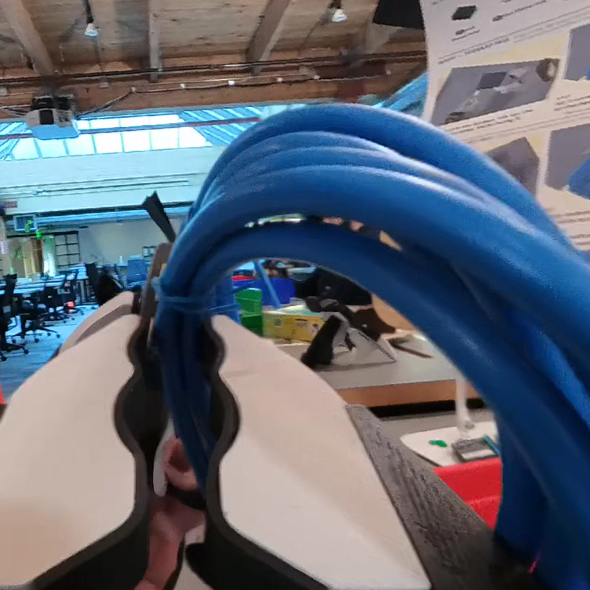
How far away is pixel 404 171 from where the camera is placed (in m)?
0.082

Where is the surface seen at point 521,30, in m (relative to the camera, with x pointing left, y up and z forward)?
(-0.233, 0.283, 0.657)

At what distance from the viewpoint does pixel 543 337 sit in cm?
7.4

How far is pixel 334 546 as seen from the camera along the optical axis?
2.68 inches

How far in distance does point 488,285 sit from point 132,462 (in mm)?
57

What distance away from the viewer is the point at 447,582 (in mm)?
67

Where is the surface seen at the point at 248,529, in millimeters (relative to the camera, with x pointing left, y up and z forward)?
(7, -34, 68)

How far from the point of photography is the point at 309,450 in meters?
0.084

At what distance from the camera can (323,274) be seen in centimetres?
226.6

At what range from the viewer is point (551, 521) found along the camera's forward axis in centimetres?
8.0

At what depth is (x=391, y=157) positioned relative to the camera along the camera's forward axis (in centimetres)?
8.4

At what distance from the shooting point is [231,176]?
0.103 meters

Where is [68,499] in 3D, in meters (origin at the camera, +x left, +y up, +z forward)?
(0.034, -0.031, 0.066)
